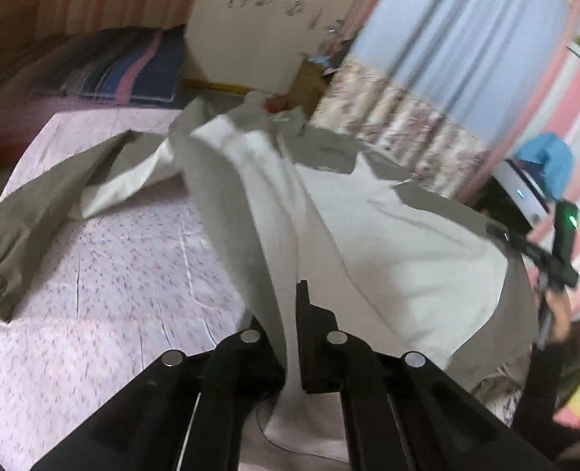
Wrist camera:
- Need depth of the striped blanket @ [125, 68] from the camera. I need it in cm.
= 95.0
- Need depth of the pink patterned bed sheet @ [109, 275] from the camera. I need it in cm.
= 23.4
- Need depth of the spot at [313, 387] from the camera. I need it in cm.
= 6.5
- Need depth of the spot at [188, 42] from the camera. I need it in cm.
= 177.0
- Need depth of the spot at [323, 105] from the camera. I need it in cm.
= 72.8
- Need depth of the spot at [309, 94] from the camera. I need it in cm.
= 180.0
